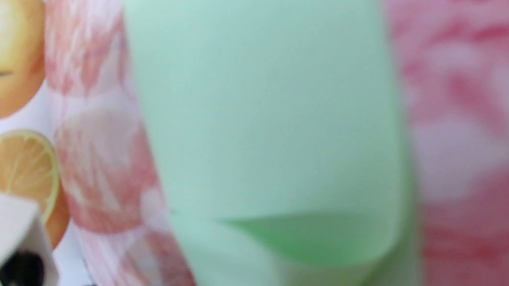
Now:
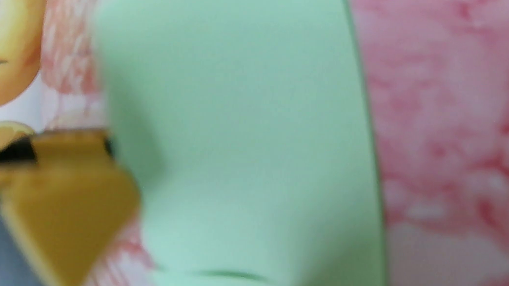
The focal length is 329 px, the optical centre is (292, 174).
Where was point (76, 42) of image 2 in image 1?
[73, 37]
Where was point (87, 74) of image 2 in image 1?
[84, 63]
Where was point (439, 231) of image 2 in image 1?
[413, 121]
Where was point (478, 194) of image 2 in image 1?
[446, 69]
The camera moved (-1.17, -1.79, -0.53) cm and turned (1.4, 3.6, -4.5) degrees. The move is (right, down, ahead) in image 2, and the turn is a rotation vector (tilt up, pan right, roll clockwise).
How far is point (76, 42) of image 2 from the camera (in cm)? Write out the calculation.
Match in image 1: (73, 37)
Lens distortion: too large to triangulate
Estimated depth ≈ 20.8 cm
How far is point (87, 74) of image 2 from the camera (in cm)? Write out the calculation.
Match in image 1: (84, 63)
Lens distortion: too large to triangulate
Estimated depth ≈ 18.8 cm
